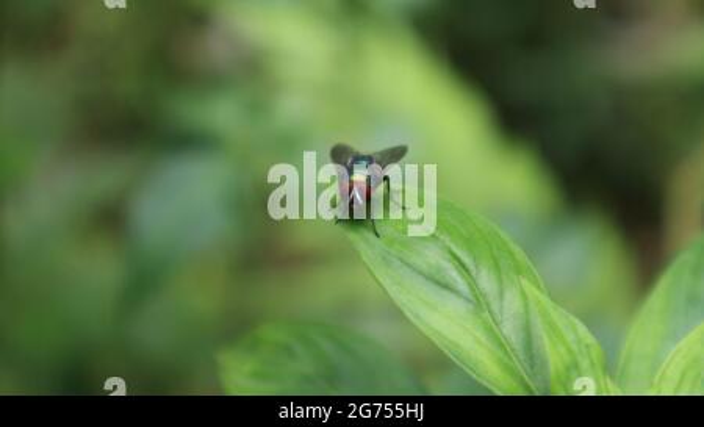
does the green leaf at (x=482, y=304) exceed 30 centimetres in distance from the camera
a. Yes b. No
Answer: b
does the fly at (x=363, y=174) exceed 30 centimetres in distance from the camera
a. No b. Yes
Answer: a
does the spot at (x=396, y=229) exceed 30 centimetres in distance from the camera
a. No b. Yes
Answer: a
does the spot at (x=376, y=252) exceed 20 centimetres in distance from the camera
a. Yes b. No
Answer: b
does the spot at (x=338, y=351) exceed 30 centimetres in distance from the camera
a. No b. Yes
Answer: a
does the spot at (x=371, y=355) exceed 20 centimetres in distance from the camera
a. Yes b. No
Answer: b
